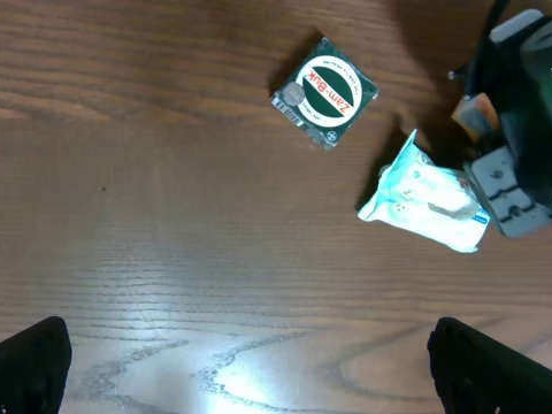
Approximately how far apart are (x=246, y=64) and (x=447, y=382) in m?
0.28

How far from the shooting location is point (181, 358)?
31.1 cm

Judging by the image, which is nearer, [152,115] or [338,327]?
[152,115]

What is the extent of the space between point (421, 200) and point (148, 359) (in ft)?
0.86

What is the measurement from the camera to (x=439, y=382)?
0.09 meters

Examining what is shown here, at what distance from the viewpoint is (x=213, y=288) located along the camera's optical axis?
0.31 meters

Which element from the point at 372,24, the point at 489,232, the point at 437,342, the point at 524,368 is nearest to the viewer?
the point at 524,368

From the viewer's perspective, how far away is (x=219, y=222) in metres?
0.31

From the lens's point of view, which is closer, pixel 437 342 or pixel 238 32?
pixel 437 342

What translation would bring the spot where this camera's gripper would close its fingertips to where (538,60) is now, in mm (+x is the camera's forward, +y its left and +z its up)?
(71, -119, 96)

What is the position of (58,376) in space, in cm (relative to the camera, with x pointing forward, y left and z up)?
(8.9, 5.5, -4.3)

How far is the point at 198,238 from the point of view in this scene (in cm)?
30.8

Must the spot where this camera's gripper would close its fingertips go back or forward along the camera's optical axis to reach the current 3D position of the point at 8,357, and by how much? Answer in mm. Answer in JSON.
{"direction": "back", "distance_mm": 23}

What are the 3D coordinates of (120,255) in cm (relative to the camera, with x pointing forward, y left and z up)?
(29.4, 12.7, -4.0)

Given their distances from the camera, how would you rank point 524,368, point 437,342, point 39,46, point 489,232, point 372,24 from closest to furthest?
point 524,368 → point 437,342 → point 39,46 → point 372,24 → point 489,232

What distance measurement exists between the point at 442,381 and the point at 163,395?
0.925 ft

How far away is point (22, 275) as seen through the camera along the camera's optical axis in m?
0.28

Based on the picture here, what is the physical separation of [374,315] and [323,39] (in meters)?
0.24

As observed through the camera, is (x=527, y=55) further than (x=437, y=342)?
Yes

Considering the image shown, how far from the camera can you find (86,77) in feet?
0.92

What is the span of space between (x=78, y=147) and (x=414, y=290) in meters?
0.32

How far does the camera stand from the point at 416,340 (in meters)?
0.36

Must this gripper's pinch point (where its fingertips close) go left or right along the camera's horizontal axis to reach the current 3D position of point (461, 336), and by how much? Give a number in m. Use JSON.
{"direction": "right", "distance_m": 0.049}

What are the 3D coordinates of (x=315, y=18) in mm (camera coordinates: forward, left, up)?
(320, -33, 160)

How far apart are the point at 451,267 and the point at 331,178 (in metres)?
0.15

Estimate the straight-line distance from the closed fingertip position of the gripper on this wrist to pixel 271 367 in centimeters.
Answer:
25.8

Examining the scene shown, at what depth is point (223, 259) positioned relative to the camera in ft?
1.03
